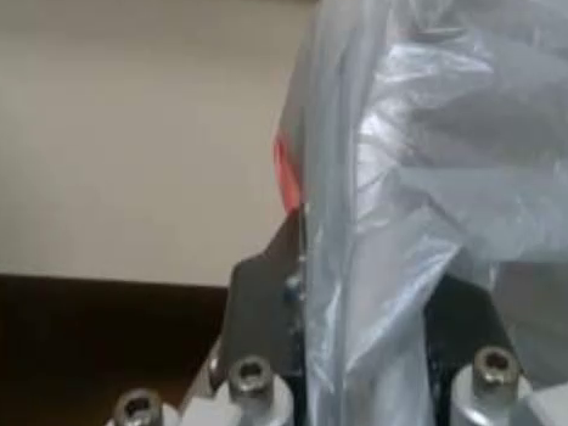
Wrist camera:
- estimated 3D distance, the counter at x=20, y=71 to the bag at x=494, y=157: 26.1 cm
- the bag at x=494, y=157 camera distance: 13.8 cm
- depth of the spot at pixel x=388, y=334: 10.8 cm
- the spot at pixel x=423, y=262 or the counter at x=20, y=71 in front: the spot at pixel x=423, y=262
